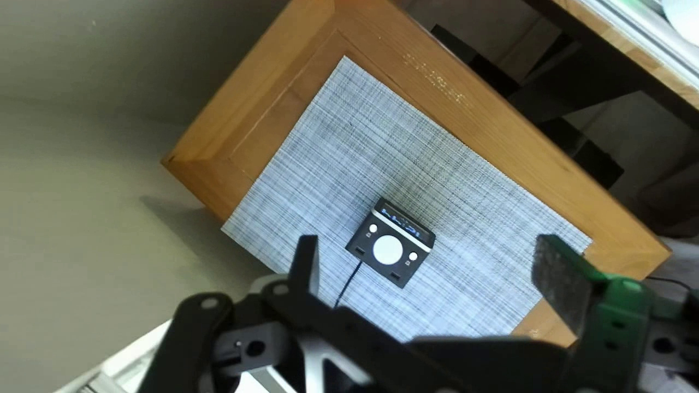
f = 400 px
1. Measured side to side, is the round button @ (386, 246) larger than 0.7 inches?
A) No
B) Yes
B)
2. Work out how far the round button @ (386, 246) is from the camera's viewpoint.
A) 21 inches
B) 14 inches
A)
